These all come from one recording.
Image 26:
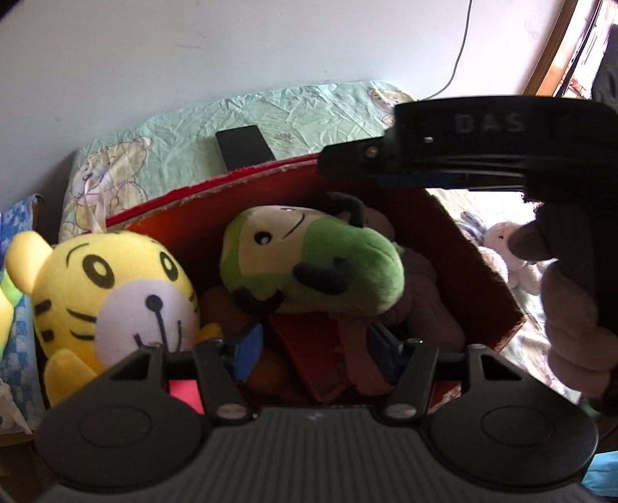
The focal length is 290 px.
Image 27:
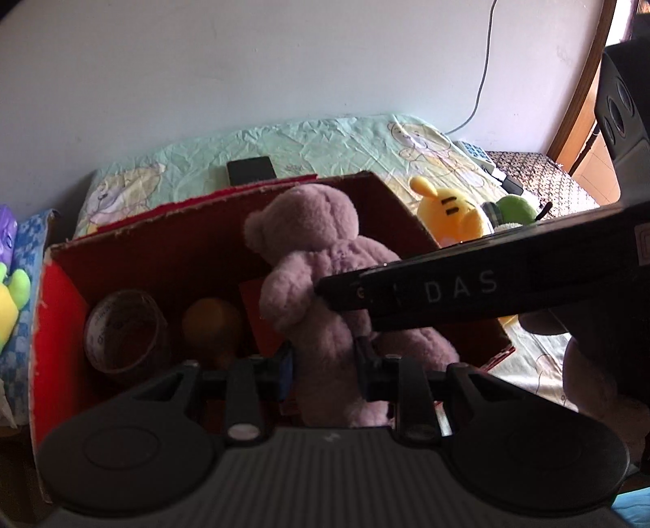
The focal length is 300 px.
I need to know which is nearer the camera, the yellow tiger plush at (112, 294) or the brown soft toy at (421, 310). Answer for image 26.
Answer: The yellow tiger plush
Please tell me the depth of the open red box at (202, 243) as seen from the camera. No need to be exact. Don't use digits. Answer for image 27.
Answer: Two hundred twenty-nine millimetres
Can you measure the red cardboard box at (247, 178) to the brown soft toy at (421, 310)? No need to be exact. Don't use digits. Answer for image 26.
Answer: One hundred sixty-two millimetres
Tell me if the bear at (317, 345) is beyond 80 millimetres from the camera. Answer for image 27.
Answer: Yes
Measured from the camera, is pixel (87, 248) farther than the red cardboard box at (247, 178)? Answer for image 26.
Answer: No
